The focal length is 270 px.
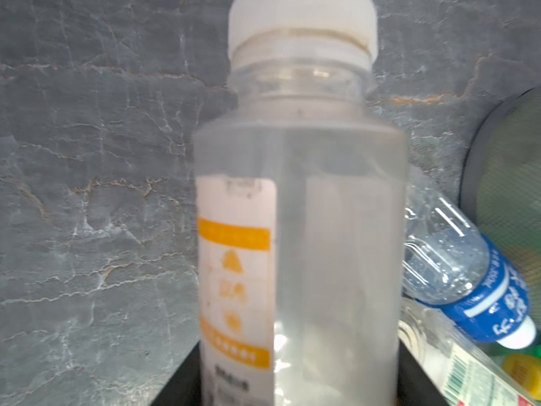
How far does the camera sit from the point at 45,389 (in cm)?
16.2

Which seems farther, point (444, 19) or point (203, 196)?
point (444, 19)

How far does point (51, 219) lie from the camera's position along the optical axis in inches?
6.40

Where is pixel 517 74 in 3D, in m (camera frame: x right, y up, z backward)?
(0.241, 0.118, -0.241)

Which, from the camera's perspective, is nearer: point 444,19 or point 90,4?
point 90,4

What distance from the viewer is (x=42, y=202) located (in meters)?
0.16

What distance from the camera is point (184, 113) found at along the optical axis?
17.7cm

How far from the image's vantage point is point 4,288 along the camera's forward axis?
15.8 centimetres

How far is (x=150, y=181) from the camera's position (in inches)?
6.82

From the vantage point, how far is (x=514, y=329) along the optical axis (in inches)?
6.29

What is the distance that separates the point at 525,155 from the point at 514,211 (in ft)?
0.12

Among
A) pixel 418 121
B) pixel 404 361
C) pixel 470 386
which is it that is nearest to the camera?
pixel 404 361

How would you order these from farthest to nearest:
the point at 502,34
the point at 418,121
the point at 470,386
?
the point at 502,34 → the point at 418,121 → the point at 470,386

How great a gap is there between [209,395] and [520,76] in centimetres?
35.1

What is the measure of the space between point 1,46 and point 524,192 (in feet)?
1.10

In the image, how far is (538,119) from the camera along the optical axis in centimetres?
17.8

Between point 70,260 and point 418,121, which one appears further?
point 418,121

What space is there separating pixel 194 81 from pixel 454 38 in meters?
0.23

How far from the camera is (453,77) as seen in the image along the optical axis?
0.22 m

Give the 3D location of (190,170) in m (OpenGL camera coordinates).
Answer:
(-0.052, 0.020, -0.178)

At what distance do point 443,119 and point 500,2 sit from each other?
13.2 centimetres

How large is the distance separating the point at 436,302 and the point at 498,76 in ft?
0.71

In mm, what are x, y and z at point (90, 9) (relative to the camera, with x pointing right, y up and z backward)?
(-106, 108, -167)
